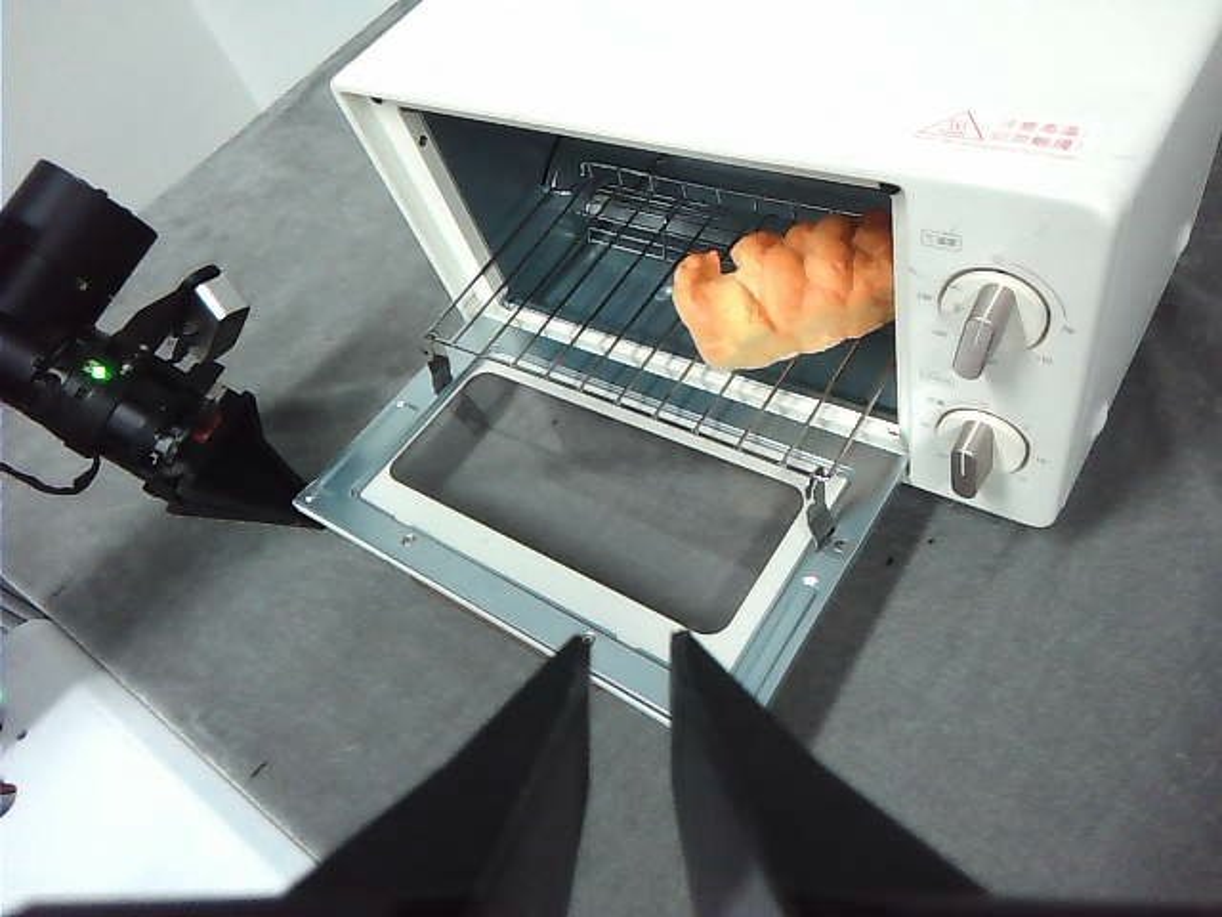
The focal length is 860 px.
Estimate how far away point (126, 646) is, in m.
0.51
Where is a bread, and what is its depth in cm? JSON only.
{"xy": [808, 287], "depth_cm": 38.3}
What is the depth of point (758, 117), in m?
0.31
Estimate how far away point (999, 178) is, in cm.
26.2
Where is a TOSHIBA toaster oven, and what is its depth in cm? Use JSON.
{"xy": [579, 478], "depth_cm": 50.2}
